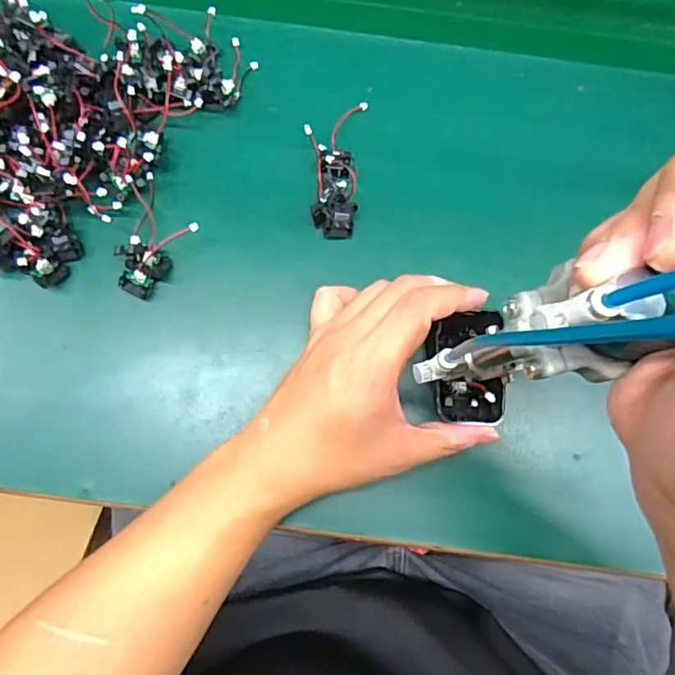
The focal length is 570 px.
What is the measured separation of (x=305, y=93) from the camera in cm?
40.5

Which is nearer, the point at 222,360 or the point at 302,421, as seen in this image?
the point at 302,421

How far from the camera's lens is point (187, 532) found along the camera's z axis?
30.8cm

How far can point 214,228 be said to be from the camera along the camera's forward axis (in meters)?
0.39

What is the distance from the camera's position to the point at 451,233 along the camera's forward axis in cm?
38.9

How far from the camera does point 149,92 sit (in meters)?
0.38

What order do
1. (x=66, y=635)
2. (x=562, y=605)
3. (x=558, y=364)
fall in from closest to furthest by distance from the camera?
(x=558, y=364) < (x=66, y=635) < (x=562, y=605)

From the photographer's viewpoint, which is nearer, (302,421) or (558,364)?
(558,364)

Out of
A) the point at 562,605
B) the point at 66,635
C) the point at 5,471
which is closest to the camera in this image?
the point at 66,635

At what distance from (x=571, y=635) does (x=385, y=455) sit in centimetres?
27.3

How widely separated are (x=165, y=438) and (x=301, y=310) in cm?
12.1

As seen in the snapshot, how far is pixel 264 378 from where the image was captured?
37.7 centimetres

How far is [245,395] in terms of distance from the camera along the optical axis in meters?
0.38

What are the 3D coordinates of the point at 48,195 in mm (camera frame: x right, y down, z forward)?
(-181, -89, 358)

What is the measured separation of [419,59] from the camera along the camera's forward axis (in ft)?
1.34

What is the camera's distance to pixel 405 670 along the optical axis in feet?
1.11

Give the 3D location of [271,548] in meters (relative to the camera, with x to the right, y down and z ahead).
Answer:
(-0.057, 0.184, 0.498)

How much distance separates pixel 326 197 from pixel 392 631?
28.4 centimetres

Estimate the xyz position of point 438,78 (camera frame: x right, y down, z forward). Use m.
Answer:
(0.071, -0.183, 0.404)

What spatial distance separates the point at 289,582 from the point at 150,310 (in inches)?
10.09

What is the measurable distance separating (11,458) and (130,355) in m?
0.10

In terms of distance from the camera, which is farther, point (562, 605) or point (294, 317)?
point (562, 605)

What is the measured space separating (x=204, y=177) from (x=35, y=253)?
0.395ft
